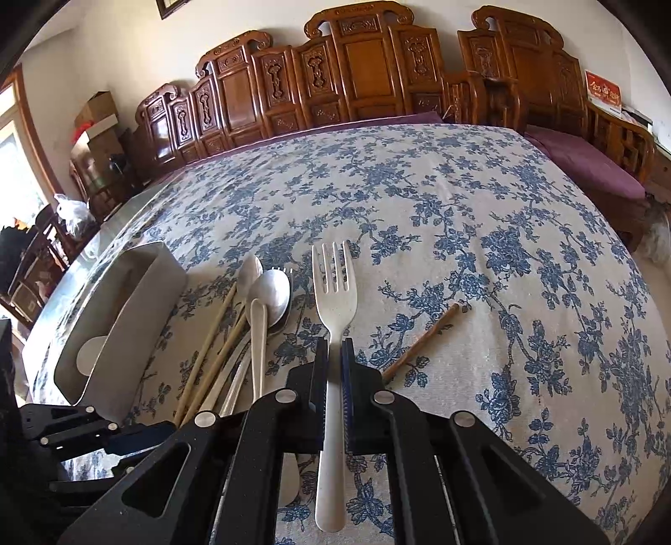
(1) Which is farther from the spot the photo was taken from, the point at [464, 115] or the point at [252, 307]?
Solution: The point at [464, 115].
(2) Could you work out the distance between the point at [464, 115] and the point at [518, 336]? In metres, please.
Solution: ~0.796m.
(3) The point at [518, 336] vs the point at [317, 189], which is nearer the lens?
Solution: The point at [518, 336].
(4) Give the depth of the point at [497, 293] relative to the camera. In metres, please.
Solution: ~0.173m.
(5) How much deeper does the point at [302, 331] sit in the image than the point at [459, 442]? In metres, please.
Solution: ~0.136m.
